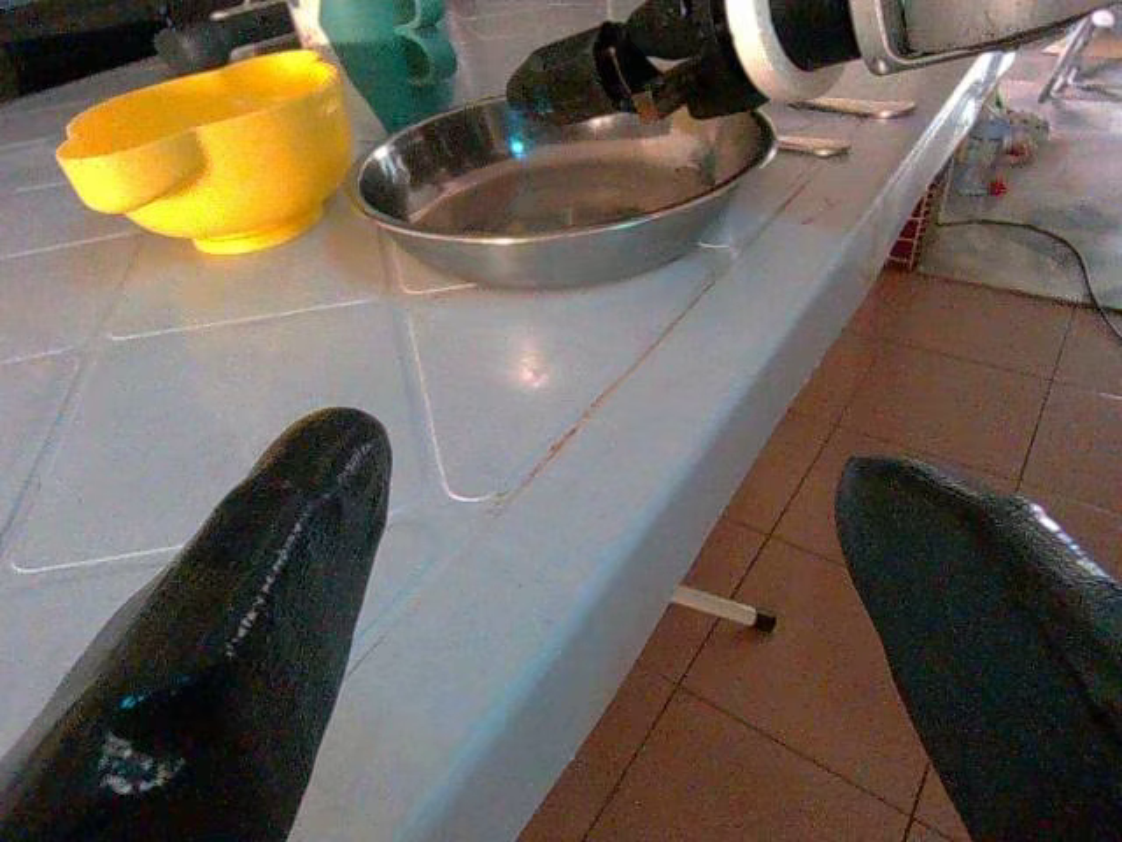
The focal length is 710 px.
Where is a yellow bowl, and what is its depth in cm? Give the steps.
Pixel: (228, 158)
Edges: (83, 200), (347, 129)
Size in pixels = sqrt((347 - 83)^2 + (200 - 129)^2) = 273 px
Real size: about 10.4 cm
Depth = focal length * real size / size in pixels = 710 * 10.4 / 273 = 27.0 cm
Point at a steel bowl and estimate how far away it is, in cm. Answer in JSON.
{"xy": [500, 197], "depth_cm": 30.9}
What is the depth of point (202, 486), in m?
0.191
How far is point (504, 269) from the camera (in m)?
0.244
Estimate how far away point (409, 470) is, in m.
0.184
